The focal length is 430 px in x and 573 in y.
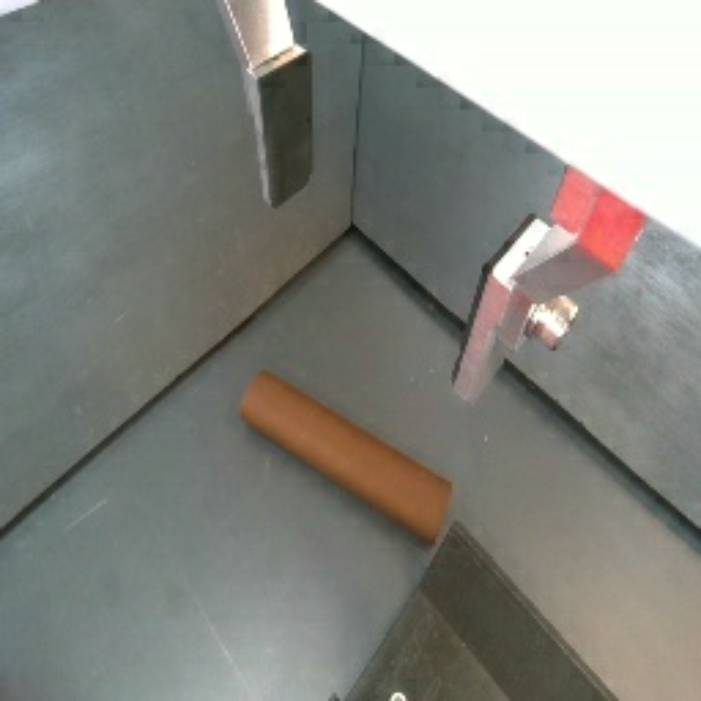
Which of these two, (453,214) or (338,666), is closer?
(338,666)

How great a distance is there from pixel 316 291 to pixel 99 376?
17.8cm

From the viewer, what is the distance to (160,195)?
320 millimetres

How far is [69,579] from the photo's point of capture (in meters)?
0.271

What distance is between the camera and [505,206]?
1.116 ft

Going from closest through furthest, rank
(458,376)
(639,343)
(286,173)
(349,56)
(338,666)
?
(458,376)
(286,173)
(338,666)
(639,343)
(349,56)

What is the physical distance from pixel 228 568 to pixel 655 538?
28.1cm

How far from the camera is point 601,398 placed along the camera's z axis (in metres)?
0.305

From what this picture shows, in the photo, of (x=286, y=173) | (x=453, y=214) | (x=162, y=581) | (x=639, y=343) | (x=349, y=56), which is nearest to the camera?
(x=286, y=173)

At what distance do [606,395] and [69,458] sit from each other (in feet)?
1.248

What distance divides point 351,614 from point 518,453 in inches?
5.80

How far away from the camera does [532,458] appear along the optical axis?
0.309m

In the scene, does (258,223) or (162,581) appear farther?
(258,223)

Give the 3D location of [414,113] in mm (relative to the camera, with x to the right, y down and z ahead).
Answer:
(64, -160, 379)

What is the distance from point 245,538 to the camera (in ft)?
0.930

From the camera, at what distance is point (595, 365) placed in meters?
0.306

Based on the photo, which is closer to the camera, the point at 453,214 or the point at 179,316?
the point at 179,316

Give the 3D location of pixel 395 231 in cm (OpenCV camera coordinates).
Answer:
(4.8, -8.3, 38.9)

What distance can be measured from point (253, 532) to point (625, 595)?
238mm

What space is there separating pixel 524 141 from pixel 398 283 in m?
0.132

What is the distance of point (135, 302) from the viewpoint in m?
0.315

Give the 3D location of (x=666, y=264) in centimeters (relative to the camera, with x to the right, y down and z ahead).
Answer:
(21.8, -4.5, 28.6)

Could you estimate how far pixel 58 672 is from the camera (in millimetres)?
248
